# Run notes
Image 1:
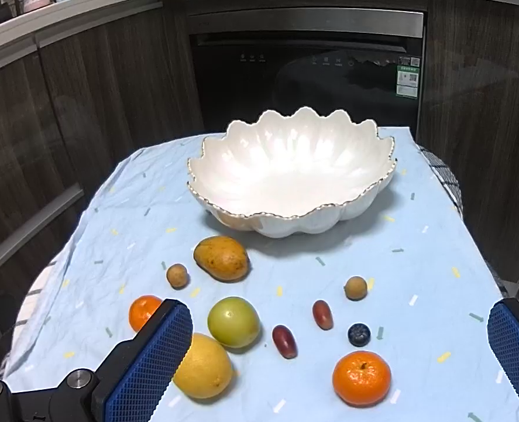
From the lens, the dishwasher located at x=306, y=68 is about 29 in away.
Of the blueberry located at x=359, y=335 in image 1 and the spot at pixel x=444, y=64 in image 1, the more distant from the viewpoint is the spot at pixel x=444, y=64 in image 1.
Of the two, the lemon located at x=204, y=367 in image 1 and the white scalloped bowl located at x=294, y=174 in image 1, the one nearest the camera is the lemon.
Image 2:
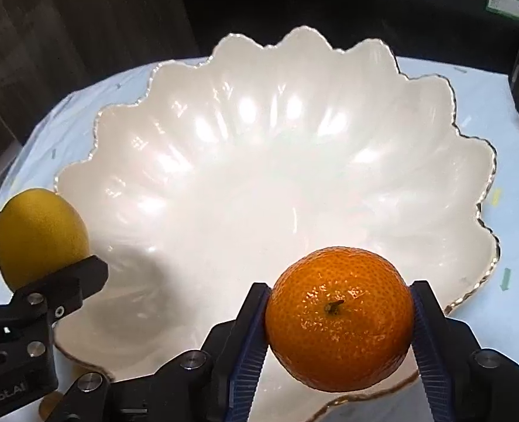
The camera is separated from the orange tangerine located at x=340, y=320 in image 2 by 4 in.
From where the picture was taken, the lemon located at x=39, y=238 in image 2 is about 6 in away.
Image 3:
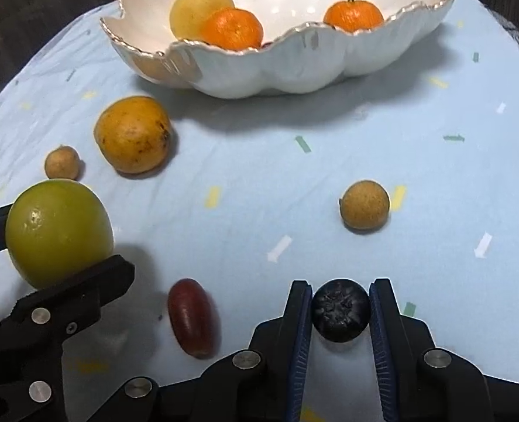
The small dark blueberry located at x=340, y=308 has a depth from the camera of 4 in.
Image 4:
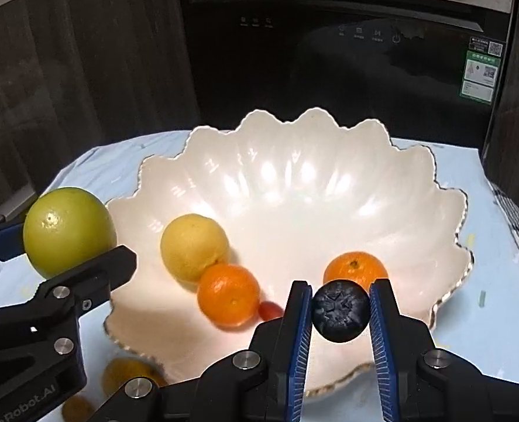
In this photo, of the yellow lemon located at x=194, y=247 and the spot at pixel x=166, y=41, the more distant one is the spot at pixel x=166, y=41.
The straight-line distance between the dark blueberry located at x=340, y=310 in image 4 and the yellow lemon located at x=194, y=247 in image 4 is 7 in.
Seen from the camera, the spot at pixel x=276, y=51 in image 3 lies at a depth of 7 in.
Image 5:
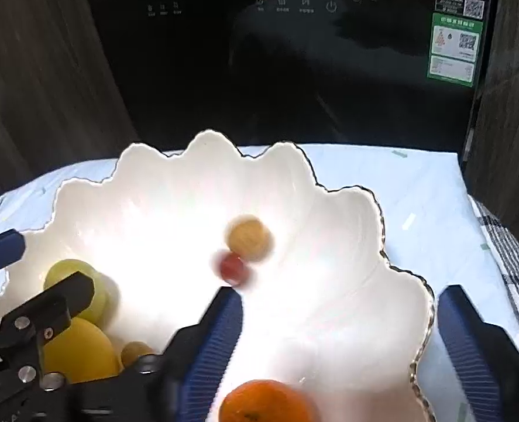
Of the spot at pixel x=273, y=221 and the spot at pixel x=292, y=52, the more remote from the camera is the spot at pixel x=292, y=52.
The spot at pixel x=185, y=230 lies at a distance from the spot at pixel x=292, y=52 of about 9 in.
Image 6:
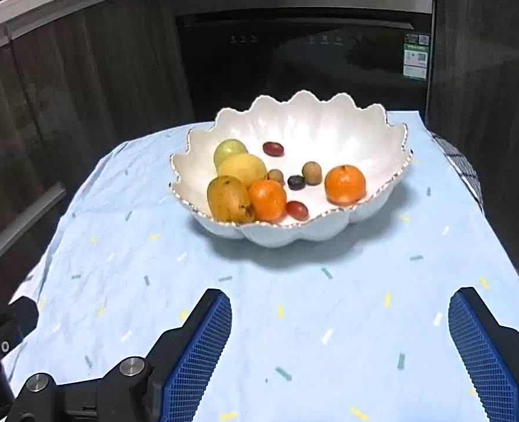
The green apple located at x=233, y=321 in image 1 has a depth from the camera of 12 in.
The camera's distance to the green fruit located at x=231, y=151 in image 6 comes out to 18 in.
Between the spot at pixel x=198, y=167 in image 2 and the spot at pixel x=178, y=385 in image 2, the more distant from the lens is the spot at pixel x=198, y=167 in image 2.
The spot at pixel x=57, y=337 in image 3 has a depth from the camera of 4 in.
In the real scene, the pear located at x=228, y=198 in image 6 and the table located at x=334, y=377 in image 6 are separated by 8 in, point to point.
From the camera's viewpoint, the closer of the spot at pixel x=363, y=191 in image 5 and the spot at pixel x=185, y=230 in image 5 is the spot at pixel x=363, y=191 in image 5.
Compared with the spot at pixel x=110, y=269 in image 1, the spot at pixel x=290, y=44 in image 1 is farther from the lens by 11 in.
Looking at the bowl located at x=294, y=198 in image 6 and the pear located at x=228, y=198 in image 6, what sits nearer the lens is the pear.
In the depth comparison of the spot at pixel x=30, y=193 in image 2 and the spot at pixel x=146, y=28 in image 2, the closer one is the spot at pixel x=30, y=193 in image 2.
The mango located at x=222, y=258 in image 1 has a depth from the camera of 15 in.
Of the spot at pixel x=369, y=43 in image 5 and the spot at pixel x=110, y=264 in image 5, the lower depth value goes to the spot at pixel x=110, y=264 in image 5.
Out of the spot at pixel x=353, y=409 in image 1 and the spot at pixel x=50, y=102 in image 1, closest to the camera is the spot at pixel x=353, y=409 in image 1.
